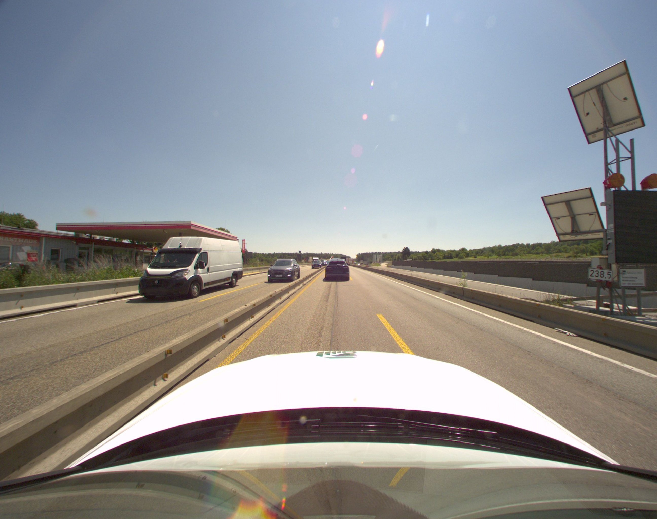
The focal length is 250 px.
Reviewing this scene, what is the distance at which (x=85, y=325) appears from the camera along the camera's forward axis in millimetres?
5997

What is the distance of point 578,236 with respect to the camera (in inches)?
297

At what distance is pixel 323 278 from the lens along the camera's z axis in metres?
20.0

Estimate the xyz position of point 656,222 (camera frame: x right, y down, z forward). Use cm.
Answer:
(738, -81, 561)

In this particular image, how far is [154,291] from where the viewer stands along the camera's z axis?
10026 mm

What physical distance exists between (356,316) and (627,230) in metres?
6.55

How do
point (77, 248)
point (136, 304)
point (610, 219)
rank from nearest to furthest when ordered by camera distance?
point (610, 219)
point (136, 304)
point (77, 248)

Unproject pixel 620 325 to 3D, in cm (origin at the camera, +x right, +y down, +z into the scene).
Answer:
(518, 120, 443)

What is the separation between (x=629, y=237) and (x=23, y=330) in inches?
548

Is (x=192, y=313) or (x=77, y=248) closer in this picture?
(x=192, y=313)

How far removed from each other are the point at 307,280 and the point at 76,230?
28502 mm

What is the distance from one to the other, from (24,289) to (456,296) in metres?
14.5

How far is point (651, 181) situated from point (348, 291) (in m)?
9.65

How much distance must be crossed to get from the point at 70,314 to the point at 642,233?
15022 mm

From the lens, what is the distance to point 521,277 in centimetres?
4942

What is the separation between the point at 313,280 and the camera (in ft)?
59.8

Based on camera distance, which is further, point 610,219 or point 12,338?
point 610,219

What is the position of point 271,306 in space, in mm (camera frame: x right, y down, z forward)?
(-1863, 1456, 7442)

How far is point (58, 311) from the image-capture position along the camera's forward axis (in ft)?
25.3

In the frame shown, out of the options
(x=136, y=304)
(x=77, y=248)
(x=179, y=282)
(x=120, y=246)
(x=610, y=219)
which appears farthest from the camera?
(x=120, y=246)

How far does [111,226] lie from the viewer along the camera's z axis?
26776 millimetres

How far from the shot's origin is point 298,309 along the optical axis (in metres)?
7.54

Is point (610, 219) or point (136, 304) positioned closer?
point (610, 219)
